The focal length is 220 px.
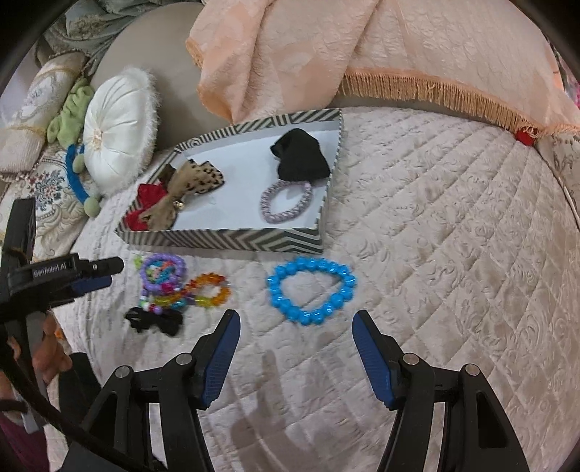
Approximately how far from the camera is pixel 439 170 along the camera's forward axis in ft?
0.656

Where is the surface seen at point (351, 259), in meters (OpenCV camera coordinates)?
(0.048, 0.001, 0.178)

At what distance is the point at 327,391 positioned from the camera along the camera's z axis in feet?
0.415

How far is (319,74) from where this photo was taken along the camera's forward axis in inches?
11.10

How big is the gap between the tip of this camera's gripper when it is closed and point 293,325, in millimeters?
34

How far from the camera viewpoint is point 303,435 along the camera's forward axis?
112 millimetres

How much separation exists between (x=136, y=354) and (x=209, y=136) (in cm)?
36.7

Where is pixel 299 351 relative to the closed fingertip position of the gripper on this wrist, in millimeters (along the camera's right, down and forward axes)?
(4, 29, 18)

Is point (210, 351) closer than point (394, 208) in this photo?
Yes

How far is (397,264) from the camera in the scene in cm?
16.3

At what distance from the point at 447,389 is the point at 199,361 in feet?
0.312

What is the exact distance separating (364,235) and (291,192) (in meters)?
0.096

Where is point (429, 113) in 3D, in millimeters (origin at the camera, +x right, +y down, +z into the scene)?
(238, -249, 271)

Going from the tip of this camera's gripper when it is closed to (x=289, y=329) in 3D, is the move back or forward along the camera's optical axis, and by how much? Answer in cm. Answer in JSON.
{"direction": "forward", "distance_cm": 3.0}

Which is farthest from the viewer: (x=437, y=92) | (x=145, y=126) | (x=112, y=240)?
(x=145, y=126)

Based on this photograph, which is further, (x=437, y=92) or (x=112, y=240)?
(x=112, y=240)

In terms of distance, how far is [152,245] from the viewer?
10.56 inches

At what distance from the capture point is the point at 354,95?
308 millimetres

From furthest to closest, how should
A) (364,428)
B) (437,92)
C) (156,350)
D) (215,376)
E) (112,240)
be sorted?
(112,240) → (437,92) → (156,350) → (364,428) → (215,376)

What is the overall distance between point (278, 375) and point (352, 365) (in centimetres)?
5.1

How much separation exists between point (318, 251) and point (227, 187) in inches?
6.77

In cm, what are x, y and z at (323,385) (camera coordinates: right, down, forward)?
(2.1, 8.4, 13.0)

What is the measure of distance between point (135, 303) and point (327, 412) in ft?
0.800

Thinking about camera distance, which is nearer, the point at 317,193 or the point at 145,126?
the point at 317,193

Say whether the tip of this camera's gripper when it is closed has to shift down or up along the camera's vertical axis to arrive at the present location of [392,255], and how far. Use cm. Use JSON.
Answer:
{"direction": "up", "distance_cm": 3.8}

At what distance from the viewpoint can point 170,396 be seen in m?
0.055

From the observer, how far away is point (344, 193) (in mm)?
219
